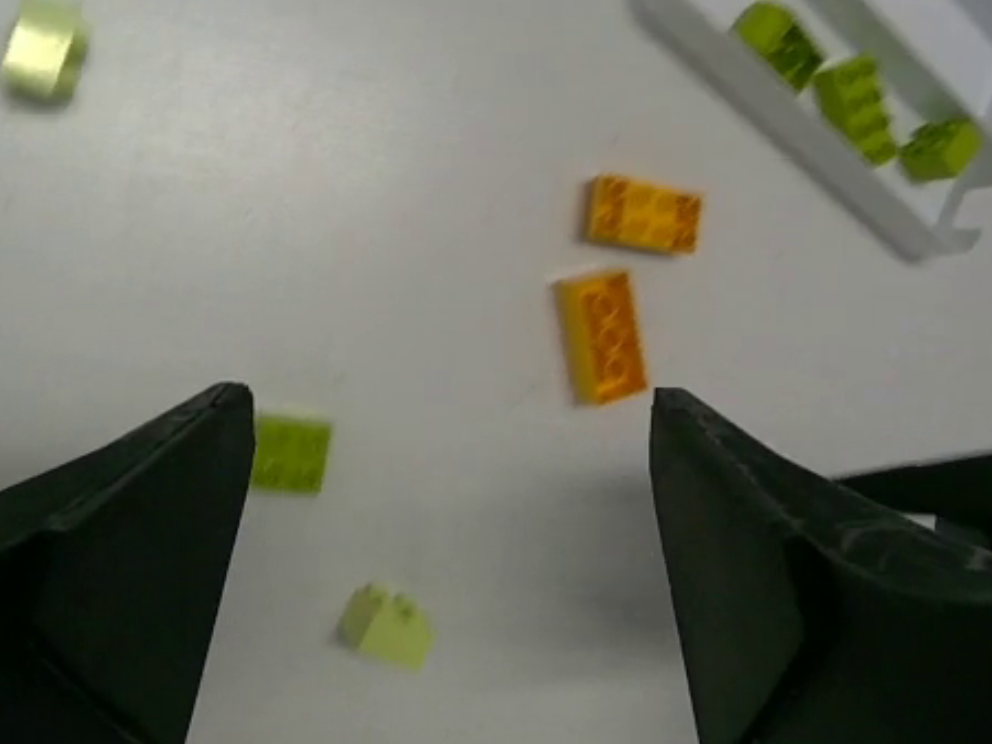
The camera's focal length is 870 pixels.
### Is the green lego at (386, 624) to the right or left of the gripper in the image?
Left

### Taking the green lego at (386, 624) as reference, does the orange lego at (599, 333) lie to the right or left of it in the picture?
Right

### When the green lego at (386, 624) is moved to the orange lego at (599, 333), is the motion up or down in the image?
Up

